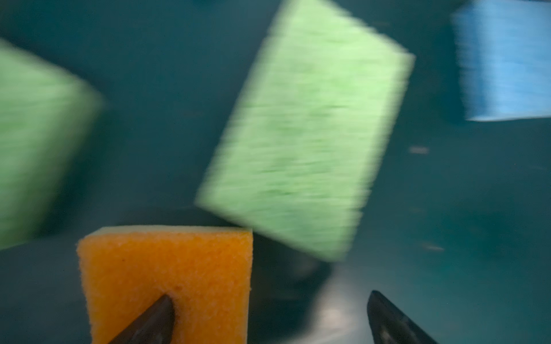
> If you slide a sheet of paper up over the printed photo from its bottom edge, which of the orange sponge at pixel [140, 263] or the blue sponge at pixel [502, 29] gets hidden first?
the orange sponge
> In the picture, is moving to the blue sponge at pixel [502, 29] from the centre a move towards or away from the left edge?
away from
> Leaving out the nearer of the blue sponge at pixel [502, 29] and the orange sponge at pixel [140, 263] to the camera, is the orange sponge at pixel [140, 263] the one left?
no
> If the robot kept only the left half of the image, would the orange sponge at pixel [140, 263] still be visible?
yes
> From this camera angle, which side of the orange sponge at pixel [140, 263] should you avoid searching to find the blue sponge at pixel [502, 29]: right or left?
left
